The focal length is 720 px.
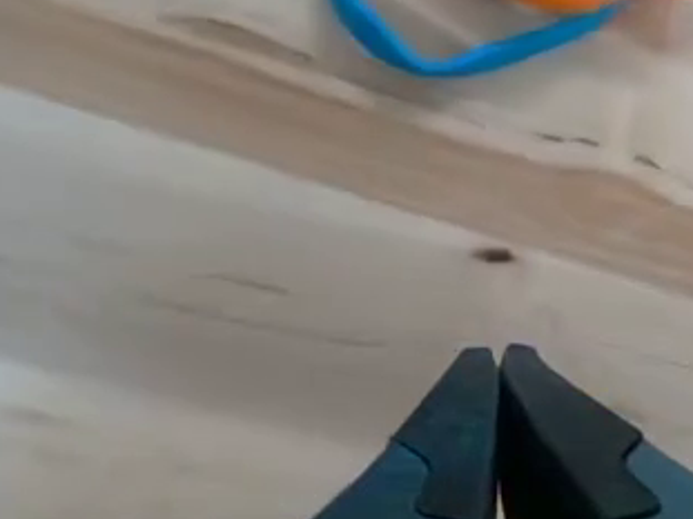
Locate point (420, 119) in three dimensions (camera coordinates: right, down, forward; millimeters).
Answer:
(14, -26, 131)

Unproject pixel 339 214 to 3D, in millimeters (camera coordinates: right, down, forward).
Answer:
(-1, -8, 130)

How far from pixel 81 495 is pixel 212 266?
4.4cm

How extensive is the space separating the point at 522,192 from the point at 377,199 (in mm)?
27

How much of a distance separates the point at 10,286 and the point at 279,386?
47 millimetres

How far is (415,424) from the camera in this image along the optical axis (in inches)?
3.02

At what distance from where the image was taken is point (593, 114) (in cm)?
13.3

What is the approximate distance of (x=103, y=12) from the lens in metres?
0.130

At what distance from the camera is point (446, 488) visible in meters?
0.062

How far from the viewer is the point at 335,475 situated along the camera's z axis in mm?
128

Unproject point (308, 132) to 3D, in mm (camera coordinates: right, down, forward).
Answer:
(-6, -23, 130)

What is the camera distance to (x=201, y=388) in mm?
128

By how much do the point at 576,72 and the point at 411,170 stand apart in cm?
3.7

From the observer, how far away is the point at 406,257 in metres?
0.130

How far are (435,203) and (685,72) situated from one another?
0.056 meters

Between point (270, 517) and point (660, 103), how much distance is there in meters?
0.105

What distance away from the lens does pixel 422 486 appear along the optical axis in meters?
0.063

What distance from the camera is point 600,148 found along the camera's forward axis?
133mm
